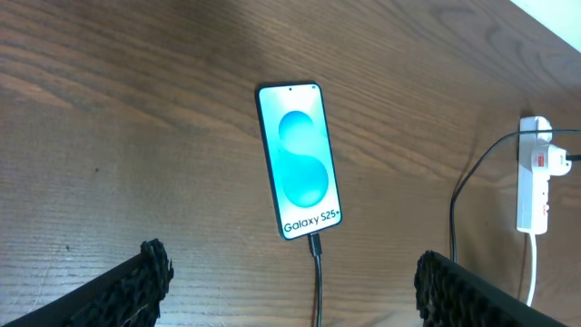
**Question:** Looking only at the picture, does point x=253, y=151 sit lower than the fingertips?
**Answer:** no

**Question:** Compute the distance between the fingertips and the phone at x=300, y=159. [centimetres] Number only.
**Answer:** 21.6

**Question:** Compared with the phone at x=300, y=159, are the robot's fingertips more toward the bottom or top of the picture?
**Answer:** bottom

